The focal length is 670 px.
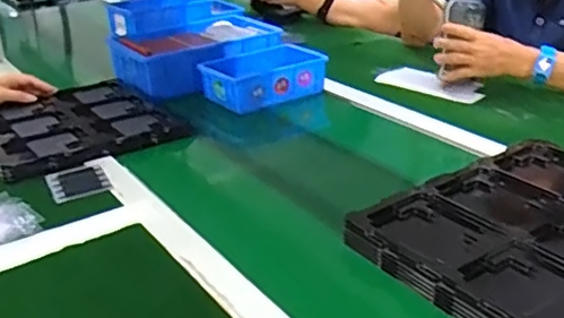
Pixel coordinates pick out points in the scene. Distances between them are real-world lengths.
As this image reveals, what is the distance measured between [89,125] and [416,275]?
2.161 ft

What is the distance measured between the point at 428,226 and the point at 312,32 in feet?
3.295

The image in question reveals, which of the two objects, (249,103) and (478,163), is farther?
(249,103)

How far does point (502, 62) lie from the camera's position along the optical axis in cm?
111.6

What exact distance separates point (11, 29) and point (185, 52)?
153.9 centimetres

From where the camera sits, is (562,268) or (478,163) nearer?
(562,268)

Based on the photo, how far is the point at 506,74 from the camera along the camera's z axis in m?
1.122

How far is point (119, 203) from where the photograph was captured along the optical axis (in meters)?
0.846

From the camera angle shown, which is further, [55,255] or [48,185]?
[48,185]

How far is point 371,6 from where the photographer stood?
164.8 centimetres

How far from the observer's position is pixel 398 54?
1459 mm

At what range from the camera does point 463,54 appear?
1.143 metres

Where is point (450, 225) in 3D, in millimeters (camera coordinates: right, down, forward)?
(181, 71, 712)

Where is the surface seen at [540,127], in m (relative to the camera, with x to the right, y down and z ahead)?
(0.400, -0.049, 1.014)

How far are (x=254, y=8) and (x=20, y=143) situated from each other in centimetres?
88.6

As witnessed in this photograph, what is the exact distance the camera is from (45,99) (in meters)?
1.197

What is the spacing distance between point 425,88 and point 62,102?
2.141 feet

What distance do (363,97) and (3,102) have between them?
0.629 metres

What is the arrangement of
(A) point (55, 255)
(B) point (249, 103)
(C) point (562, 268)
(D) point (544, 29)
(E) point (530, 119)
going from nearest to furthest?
(C) point (562, 268) < (A) point (55, 255) < (E) point (530, 119) < (B) point (249, 103) < (D) point (544, 29)

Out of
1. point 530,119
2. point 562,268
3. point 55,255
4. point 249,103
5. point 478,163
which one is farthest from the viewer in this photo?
point 249,103

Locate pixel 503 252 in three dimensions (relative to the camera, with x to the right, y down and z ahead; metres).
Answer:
(0.217, 0.091, 0.648)

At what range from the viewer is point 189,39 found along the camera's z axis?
133.7 cm

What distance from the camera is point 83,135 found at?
1.059m
